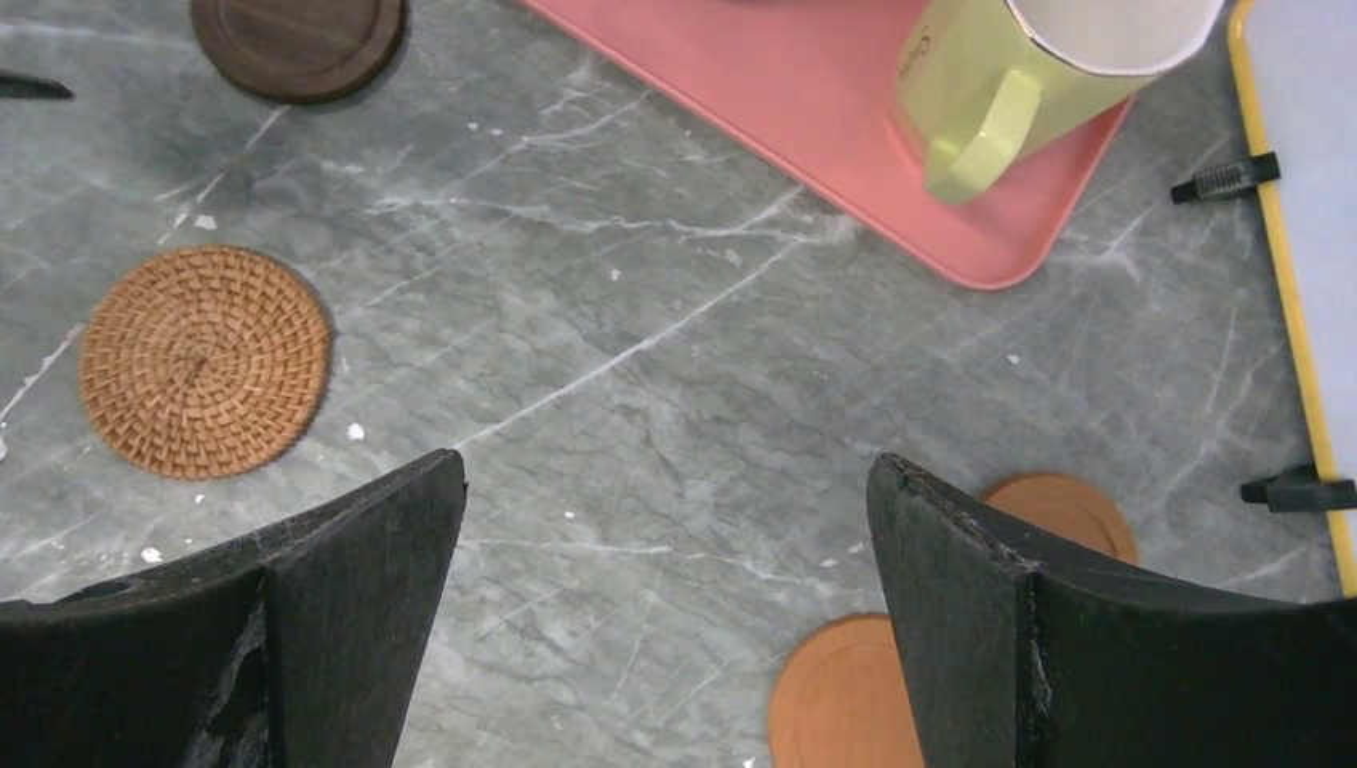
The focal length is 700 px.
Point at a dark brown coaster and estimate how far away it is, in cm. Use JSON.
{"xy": [298, 48], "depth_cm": 30.3}
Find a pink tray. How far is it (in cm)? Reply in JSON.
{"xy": [775, 64], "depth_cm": 32.6}
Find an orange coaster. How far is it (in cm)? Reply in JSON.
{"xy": [1048, 500], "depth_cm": 31.8}
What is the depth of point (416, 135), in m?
0.310
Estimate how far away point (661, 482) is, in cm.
30.7
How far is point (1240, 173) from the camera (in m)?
0.313
